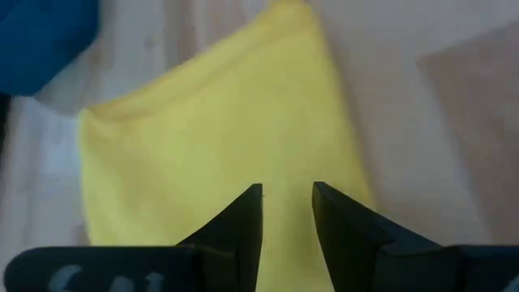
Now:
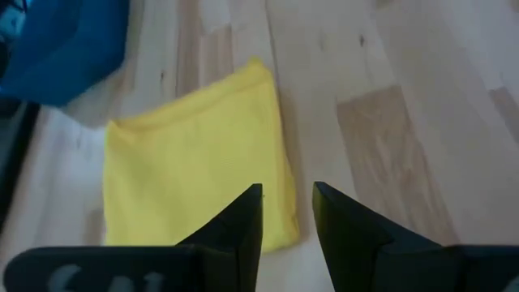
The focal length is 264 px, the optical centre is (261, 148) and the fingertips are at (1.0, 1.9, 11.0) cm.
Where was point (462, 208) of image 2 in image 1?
out of view
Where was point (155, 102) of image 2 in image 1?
[142, 79]
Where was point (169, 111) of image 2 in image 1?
[158, 89]
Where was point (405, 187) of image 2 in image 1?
out of view
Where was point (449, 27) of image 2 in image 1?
out of view
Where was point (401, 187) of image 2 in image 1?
out of view
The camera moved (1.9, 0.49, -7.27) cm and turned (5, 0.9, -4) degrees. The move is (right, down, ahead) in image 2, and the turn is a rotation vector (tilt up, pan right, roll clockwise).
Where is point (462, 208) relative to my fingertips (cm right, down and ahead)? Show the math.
Match in image 1: out of view, so can't triangulate
Estimated depth ≈ 14.5 cm
Right of the camera ≈ 11.2 cm
Down from the camera ≈ 3.3 cm
Offset = (right, down, depth) - fingertips = (11.2, 3.3, 14.5) - (1.0, 1.9, 11.0) = (10.2, 1.4, 3.5) cm
Between the fingers? no
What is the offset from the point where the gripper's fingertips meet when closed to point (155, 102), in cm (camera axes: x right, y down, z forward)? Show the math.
Match in image 1: (142, 79)
Lens distortion: small
Without the rotation = (142, 79) rotated by (-5, -0.9, 4) degrees = (144, 95)
Parallax in x = 144 - 155 = -11 px
Pixels from centre = 144 - 261 = -117 px
Depth = (focal length * move right - pixels from centre * move ahead) / parallax = (264 * 1.9 - (-117) * (-7.27)) / (-11) = (501.6 - 850.59) / (-11) = -348.99 / (-11) = 31.7 cm
Right of the camera ≈ -12.9 cm
Down from the camera ≈ -5.6 cm
Offset = (right, down, depth) - fingertips = (-12.9, -5.6, 31.7) - (1.0, 1.9, 11.0) = (-13.9, -7.5, 20.7) cm
Between the fingers? no
